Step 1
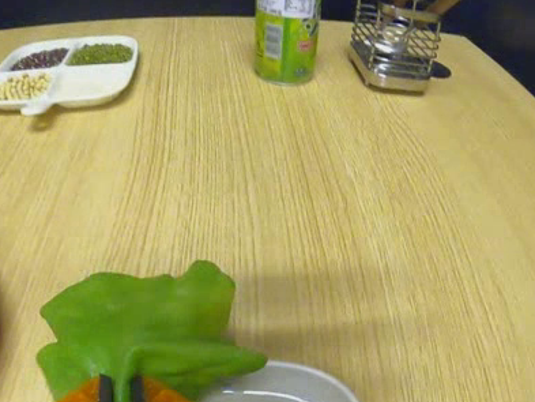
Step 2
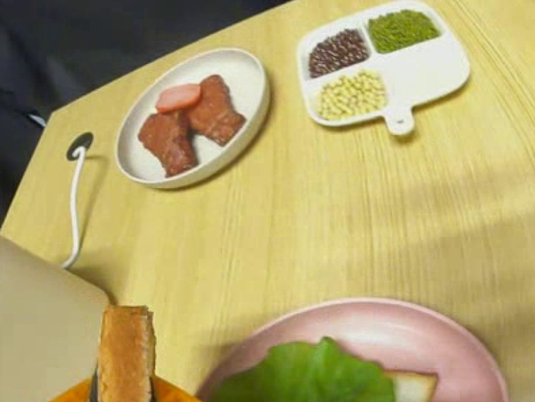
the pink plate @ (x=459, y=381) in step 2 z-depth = 224 millimetres.
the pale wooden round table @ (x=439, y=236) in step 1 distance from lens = 296 millimetres.
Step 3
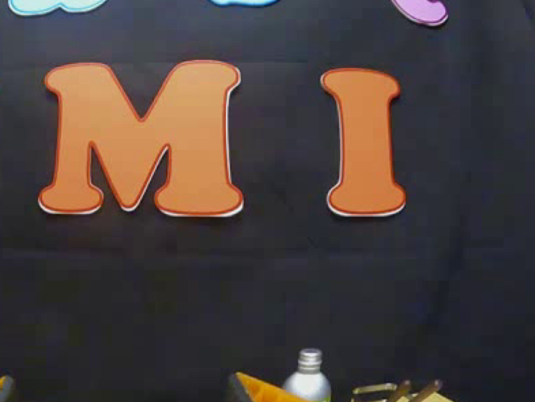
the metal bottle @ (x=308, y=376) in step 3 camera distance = 471 millimetres.
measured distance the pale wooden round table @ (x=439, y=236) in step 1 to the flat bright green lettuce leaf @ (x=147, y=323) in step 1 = 217 millimetres.
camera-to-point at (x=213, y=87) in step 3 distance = 804 millimetres.
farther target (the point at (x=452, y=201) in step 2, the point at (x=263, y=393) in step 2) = The point at (x=452, y=201) in step 2.
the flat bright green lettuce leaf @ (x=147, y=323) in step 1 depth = 156 millimetres.
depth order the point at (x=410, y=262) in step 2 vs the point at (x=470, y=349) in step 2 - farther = The point at (x=410, y=262) in step 2.
